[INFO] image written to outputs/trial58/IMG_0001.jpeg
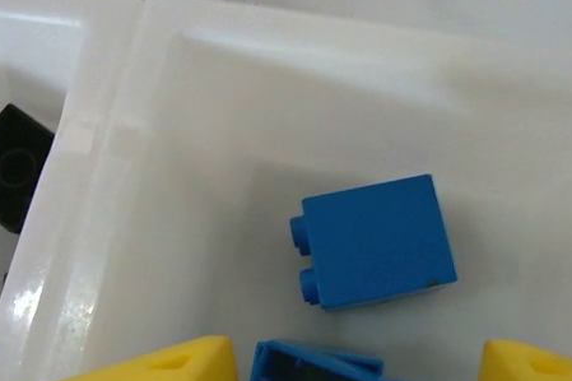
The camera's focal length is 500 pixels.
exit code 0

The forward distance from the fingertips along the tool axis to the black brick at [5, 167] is 0.07 m.
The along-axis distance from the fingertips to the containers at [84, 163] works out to 0.02 m.
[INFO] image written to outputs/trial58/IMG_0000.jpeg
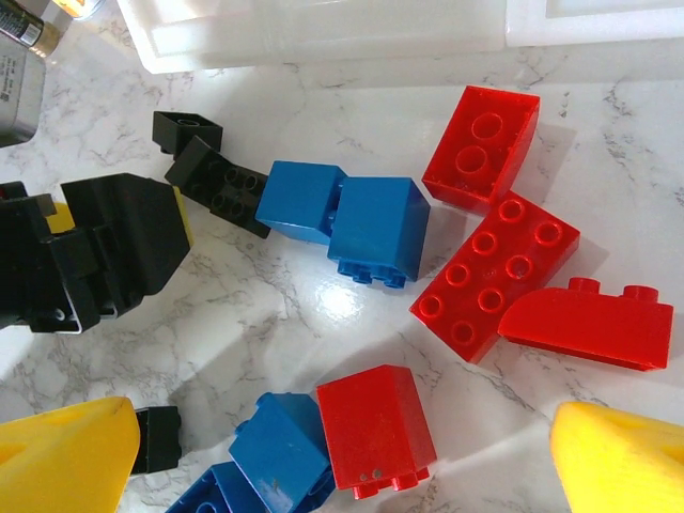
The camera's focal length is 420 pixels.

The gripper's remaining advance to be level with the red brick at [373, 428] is 0.04 m.
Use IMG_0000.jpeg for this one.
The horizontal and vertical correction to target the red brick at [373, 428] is 0.01 m to the right and 0.05 m down.
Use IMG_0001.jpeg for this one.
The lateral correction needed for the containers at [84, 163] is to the left.
